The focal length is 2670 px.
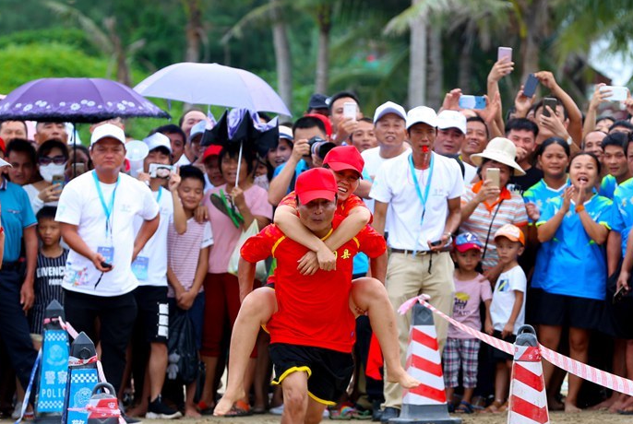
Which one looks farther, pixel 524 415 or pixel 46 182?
pixel 46 182

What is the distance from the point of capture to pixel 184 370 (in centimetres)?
2408

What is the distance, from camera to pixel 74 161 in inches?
965

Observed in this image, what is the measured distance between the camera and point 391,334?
648 inches

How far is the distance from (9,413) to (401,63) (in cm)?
5066

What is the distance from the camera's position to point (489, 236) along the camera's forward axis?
24.3 metres

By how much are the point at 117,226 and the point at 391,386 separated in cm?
292

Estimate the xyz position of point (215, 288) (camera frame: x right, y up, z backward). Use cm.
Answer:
(-93, -71, -2462)

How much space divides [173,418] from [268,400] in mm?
1405

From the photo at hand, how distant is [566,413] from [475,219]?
194 centimetres

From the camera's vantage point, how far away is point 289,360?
15962 mm

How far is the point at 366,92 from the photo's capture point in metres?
77.8

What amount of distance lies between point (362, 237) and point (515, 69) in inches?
1928

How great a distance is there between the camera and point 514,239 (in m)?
23.7

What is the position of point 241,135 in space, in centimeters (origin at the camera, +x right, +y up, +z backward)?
(-68, 69, -2404)

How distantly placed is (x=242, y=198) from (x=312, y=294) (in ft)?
26.5

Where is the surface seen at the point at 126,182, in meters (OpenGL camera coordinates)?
(-1.63, 0.26, -23.02)

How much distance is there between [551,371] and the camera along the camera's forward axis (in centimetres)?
2432

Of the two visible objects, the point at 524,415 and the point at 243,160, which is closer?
the point at 524,415

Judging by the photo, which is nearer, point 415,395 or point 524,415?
point 524,415

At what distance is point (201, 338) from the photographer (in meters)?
24.7
